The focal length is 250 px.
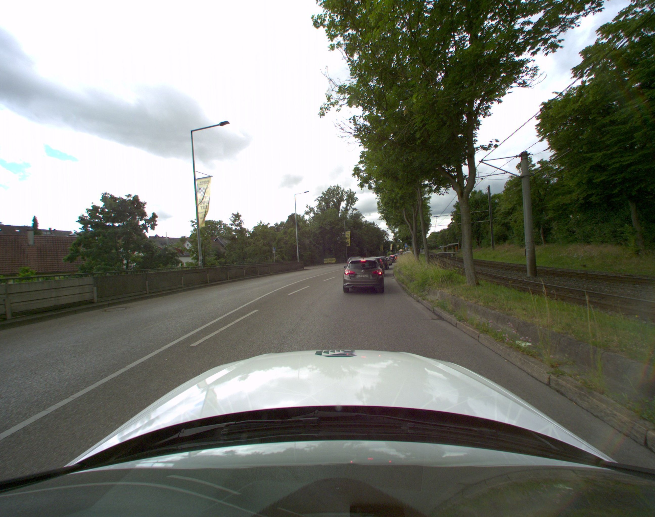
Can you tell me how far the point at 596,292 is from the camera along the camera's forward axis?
25.9 feet

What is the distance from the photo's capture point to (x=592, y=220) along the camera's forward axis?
19.8 metres

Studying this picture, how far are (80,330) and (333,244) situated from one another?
52.1 metres

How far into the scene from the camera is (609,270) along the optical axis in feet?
44.8

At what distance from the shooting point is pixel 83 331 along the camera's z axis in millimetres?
5584

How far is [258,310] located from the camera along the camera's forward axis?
24.2 ft

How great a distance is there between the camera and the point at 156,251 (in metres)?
19.6

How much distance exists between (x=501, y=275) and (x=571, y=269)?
4731 mm

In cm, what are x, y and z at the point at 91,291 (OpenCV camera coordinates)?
(-814, 114, 830)

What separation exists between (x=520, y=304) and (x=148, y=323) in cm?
866

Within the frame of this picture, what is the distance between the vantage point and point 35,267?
101 ft

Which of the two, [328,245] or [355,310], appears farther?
[328,245]

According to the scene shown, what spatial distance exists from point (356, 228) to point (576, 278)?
2684 inches

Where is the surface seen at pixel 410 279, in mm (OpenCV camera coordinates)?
(3700, 1030, 11542)

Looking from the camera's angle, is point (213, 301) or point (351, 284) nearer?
point (213, 301)

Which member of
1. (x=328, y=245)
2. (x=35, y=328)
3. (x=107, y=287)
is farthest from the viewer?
(x=328, y=245)

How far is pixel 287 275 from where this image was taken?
2129 centimetres

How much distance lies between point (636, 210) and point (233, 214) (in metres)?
36.5

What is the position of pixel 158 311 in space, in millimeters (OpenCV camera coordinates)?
(-5299, 1654, 7494)

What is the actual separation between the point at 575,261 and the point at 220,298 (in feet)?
76.4

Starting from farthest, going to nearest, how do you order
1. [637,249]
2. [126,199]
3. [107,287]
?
[126,199]
[637,249]
[107,287]

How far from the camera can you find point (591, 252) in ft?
61.6

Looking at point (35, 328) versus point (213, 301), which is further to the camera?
point (213, 301)
